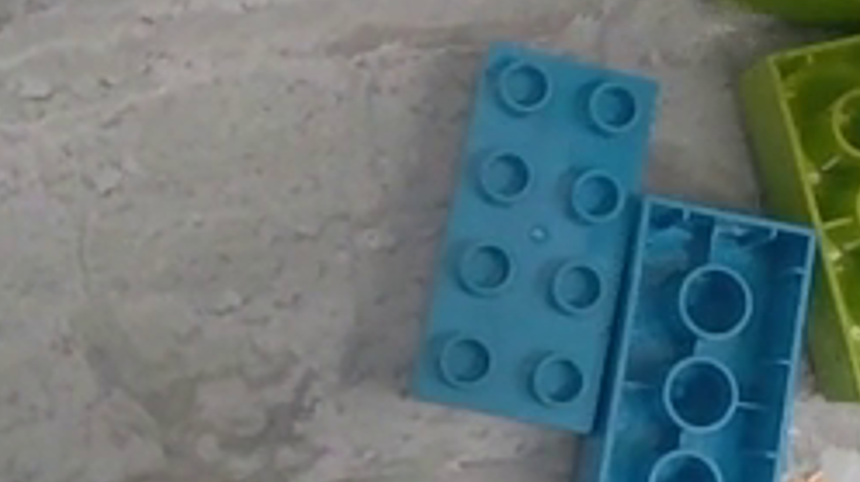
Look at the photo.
Input: Estimate the width of the blue brick @ x=535, y=247: is it below 70 mm?
Options: No | Yes
Output: Yes
Input: quick one: does the lime green brick @ x=851, y=126 move right or left to get to the blue brick @ x=535, y=247?
Options: right | left
Output: left
Input: can you tell me if the lime green brick @ x=851, y=126 is down or up from the blue brick @ x=535, y=247 in the picture?
Options: up | down
Output: up
